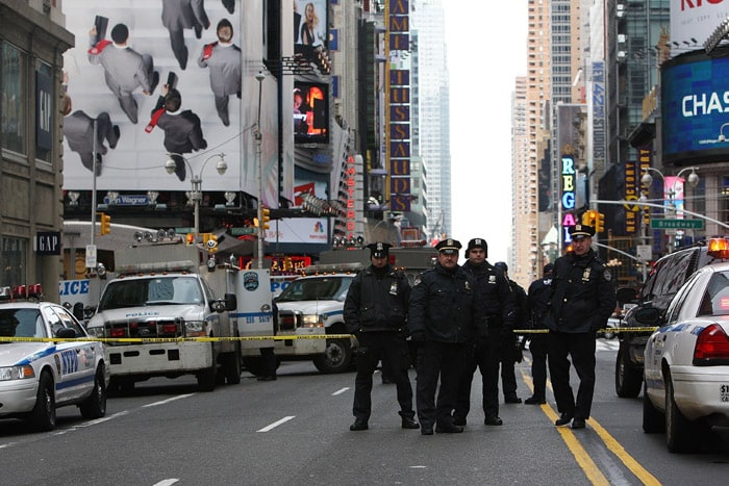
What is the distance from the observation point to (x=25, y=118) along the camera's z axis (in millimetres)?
38156

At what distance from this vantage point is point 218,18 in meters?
77.8

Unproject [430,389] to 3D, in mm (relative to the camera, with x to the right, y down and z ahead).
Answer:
(691, 1534, 14156)

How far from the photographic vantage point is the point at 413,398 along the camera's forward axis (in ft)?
67.3

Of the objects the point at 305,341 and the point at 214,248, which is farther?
the point at 214,248

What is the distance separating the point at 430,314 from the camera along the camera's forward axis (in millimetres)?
14141

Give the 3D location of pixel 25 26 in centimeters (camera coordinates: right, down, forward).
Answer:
(-941, -601, 3762)

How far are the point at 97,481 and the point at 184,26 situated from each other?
6879 cm

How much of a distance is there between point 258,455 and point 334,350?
52.4ft

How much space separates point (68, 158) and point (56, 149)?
124 ft

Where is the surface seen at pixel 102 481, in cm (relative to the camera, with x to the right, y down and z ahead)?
(-213, 194, 1102)

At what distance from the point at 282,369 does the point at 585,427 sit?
60.6 feet

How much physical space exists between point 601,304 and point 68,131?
66561 millimetres

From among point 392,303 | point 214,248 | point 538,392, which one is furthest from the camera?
point 214,248

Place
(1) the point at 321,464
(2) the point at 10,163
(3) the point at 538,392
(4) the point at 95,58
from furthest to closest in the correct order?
1. (4) the point at 95,58
2. (2) the point at 10,163
3. (3) the point at 538,392
4. (1) the point at 321,464

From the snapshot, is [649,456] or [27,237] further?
[27,237]

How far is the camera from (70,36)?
134 ft

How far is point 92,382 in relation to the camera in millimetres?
17906

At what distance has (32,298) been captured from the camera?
59.5 feet

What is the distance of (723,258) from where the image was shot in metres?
14.0

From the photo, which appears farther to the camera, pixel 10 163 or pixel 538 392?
pixel 10 163

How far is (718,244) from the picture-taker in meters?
13.5

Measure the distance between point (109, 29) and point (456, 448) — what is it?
226ft
